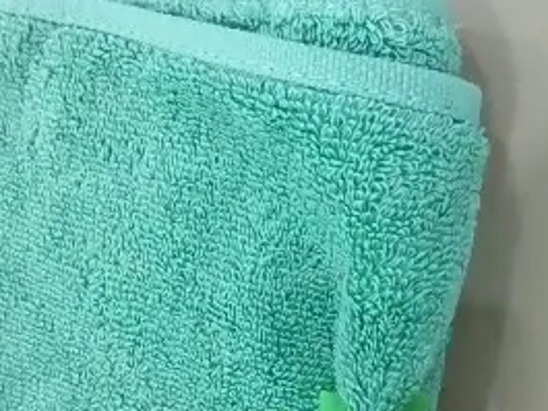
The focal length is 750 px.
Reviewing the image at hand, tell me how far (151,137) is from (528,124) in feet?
0.256

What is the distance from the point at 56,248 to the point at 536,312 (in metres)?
0.107

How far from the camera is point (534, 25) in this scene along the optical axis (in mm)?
145

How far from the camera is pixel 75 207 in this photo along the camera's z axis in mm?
165

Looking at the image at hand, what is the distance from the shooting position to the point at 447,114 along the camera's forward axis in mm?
129

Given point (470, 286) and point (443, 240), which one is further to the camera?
point (470, 286)

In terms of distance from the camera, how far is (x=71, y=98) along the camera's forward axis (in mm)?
162

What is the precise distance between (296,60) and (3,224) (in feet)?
0.272

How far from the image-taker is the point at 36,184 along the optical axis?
16.8 cm

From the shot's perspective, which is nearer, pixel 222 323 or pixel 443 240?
pixel 443 240

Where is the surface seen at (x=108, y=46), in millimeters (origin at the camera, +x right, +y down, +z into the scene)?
(-36, -34, 157)

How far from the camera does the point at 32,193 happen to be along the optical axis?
16.9 centimetres

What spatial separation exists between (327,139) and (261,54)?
0.021 meters

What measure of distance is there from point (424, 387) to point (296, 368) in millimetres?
27

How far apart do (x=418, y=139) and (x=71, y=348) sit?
9.3 centimetres

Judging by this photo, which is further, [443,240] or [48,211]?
[48,211]

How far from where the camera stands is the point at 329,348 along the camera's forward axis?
14.5 centimetres

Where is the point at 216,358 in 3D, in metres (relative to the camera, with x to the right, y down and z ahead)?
(-0.012, 0.032, 0.154)

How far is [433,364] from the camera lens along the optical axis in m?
0.134

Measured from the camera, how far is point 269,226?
146 mm

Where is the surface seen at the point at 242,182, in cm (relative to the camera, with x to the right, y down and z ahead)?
(-0.6, -0.4, 14.7)
